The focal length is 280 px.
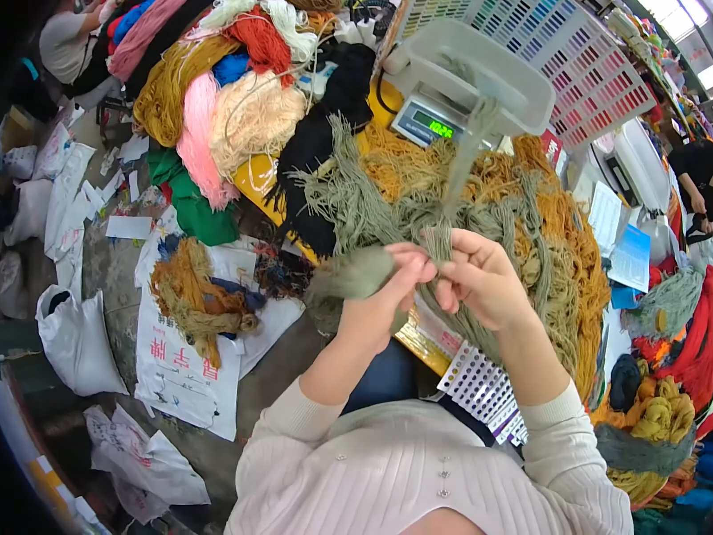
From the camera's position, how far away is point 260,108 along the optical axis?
36.6 centimetres

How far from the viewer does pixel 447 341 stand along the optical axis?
43.5 cm

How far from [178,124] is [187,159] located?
0.087 meters

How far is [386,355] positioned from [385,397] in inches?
3.32

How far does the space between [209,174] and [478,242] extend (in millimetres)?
451

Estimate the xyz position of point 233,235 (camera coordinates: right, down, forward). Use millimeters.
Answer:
(-354, -89, 725)

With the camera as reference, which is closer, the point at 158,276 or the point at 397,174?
the point at 397,174

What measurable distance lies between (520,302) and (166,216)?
1.276m

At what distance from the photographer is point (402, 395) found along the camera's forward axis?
18.92 inches

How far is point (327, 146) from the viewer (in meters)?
0.423

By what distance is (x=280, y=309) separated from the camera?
98.3 cm

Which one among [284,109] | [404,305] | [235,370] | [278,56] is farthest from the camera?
[235,370]

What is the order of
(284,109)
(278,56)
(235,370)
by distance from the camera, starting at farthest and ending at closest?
(235,370)
(284,109)
(278,56)

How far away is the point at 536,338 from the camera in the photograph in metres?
0.221

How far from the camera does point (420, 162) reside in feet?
1.345

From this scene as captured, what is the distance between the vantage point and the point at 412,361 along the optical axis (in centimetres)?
51.0

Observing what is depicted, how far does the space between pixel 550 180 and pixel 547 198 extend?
0.054 meters

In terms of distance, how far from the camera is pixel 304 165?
0.404 metres

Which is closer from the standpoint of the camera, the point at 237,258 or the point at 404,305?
the point at 404,305

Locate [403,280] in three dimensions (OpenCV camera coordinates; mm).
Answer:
(38, 10, 221)

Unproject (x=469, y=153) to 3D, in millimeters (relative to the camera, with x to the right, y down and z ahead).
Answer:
(160, -166, 348)

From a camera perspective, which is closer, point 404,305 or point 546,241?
point 404,305

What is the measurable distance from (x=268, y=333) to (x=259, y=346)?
2.59 inches
